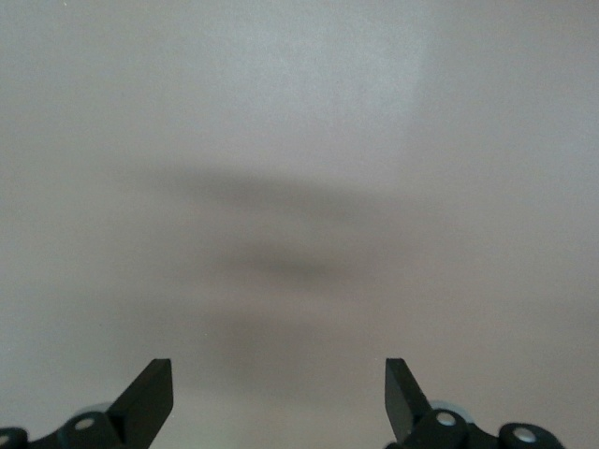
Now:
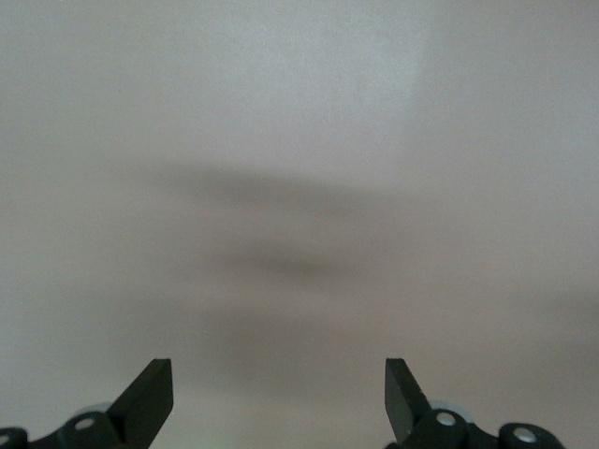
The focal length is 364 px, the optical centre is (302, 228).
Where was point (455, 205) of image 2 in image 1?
[455, 209]
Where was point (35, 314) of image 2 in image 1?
[35, 317]
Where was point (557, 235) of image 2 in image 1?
[557, 239]
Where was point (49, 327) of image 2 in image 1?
[49, 330]
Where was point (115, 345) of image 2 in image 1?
[116, 348]
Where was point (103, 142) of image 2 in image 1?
[105, 145]
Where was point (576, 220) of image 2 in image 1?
[575, 224]
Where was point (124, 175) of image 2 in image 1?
[126, 178]
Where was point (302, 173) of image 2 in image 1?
[304, 177]
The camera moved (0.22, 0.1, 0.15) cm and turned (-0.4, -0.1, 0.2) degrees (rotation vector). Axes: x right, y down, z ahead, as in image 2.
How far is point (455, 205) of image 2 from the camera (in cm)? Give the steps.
Match in image 1: (455, 209)
Lens distortion: small
Without the rotation = (455, 209) rotated by (0.4, 0.1, -0.2) degrees = (456, 206)
Disparity in x = 456 - 455 = 1 px, too small to triangulate
Estimated depth ≈ 44.0 cm
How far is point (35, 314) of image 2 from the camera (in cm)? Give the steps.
Match in image 1: (35, 317)
Lens distortion: small
Without the rotation = (35, 317) rotated by (0.4, 0.1, -0.2) degrees = (37, 315)
Disparity in x = 37 - 35 = 2 px, too small to triangulate
Estimated depth ≈ 48.0 cm
